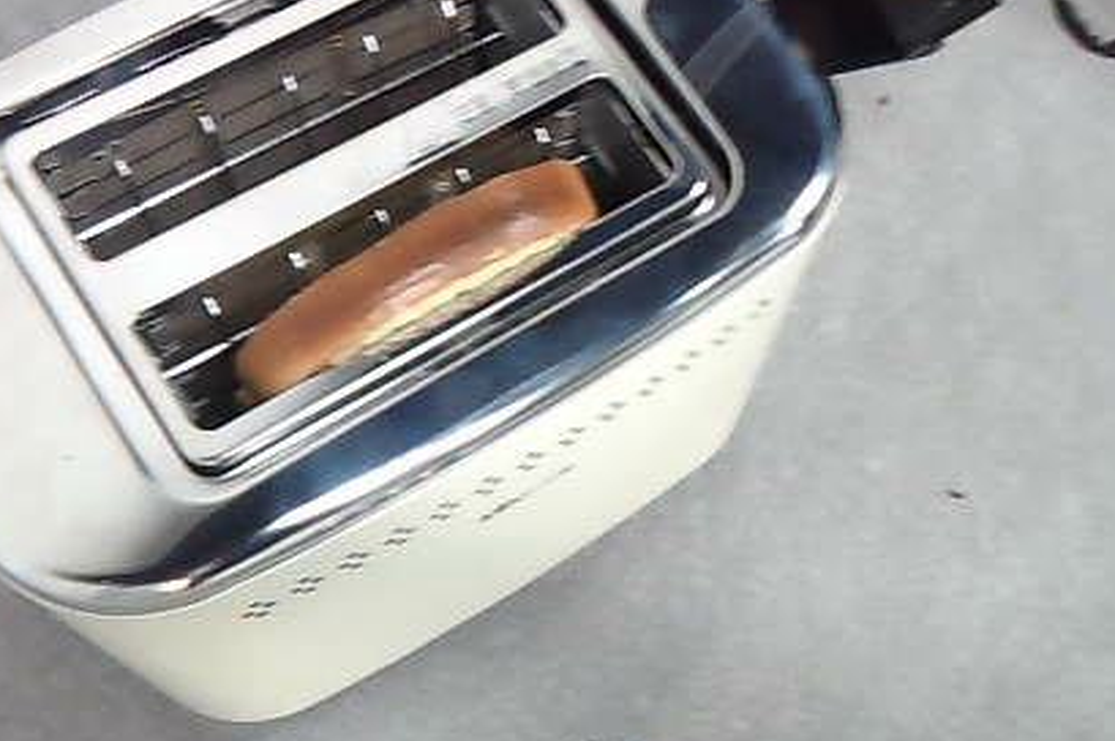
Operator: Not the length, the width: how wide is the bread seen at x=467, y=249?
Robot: About 2.4 centimeters.
